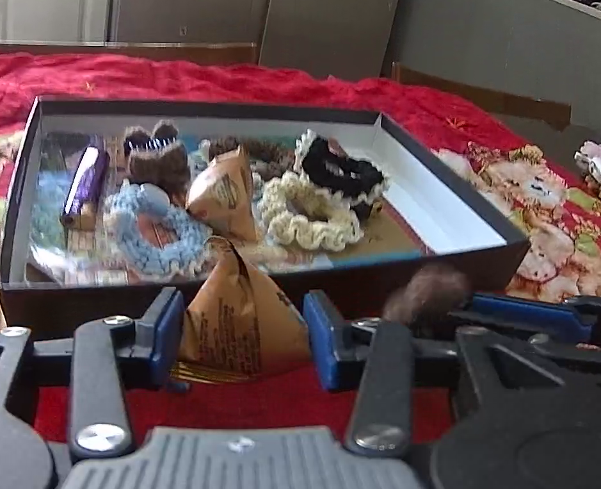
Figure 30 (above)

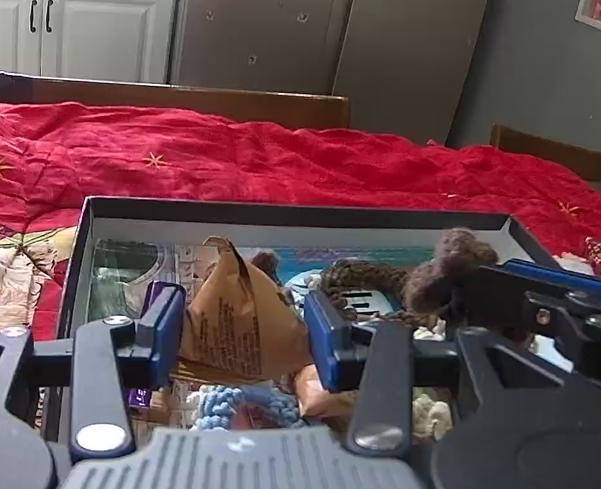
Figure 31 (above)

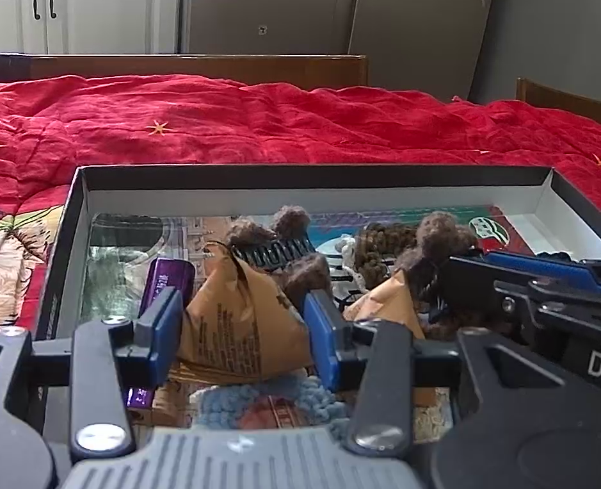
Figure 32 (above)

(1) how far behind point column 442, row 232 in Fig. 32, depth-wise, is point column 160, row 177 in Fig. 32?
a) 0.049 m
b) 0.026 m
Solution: a
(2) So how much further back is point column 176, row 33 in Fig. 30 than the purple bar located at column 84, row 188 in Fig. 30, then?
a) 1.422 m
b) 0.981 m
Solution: b
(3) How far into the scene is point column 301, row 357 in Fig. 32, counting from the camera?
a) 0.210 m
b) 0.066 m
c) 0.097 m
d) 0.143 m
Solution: d
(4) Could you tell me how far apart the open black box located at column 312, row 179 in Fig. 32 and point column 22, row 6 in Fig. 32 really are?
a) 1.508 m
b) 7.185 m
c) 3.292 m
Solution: a
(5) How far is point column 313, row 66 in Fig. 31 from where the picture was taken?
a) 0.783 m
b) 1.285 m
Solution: b
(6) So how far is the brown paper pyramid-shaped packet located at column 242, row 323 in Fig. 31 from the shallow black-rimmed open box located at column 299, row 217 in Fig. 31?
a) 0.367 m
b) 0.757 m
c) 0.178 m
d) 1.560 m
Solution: c
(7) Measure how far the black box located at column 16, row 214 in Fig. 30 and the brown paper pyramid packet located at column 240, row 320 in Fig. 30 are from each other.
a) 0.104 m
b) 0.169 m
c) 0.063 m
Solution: b
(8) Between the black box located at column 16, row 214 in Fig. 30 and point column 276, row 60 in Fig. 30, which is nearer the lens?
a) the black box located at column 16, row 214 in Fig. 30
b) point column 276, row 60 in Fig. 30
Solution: a
